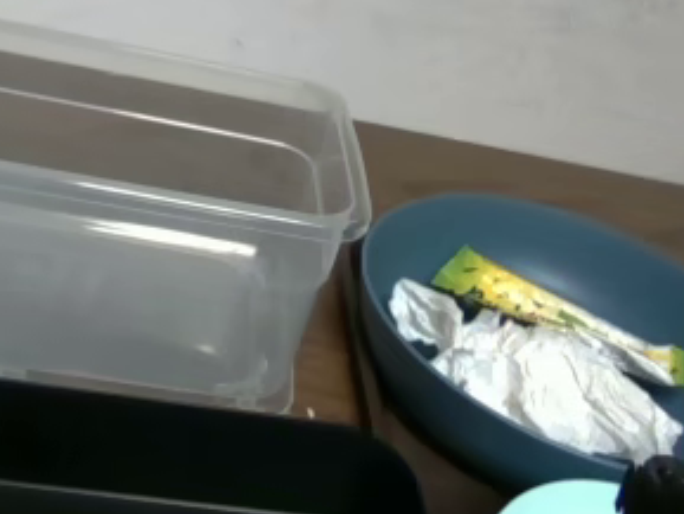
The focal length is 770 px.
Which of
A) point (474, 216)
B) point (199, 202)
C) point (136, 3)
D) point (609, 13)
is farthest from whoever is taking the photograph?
point (609, 13)

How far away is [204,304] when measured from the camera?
29.3 cm

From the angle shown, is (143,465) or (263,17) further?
(263,17)

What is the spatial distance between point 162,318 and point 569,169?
0.451m

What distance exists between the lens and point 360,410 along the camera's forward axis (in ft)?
1.137

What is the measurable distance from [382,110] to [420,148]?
4.4 centimetres

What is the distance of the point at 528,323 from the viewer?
385 mm

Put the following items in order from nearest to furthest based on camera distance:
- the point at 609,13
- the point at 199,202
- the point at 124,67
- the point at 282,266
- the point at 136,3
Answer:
the point at 199,202
the point at 282,266
the point at 124,67
the point at 136,3
the point at 609,13

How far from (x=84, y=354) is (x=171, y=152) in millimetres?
128

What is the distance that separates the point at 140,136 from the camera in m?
0.383

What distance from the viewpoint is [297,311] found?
0.296 meters

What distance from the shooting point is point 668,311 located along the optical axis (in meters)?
0.427

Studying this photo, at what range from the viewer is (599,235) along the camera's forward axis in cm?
44.6

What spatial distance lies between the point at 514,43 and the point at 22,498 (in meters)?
0.488

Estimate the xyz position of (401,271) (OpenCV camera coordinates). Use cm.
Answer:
(2.9, 0.7, 40.1)

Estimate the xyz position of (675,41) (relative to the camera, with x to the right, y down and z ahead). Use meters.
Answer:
(0.259, -0.169, 0.619)

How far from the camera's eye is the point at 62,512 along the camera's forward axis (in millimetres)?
262

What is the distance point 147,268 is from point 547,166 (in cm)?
44.6

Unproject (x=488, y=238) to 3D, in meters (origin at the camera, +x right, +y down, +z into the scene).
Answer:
(0.082, -0.011, 0.445)

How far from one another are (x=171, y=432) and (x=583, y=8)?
47.7 cm

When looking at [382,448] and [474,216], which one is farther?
[474,216]

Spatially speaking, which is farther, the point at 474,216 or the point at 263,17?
the point at 263,17

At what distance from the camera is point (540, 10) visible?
0.591 m
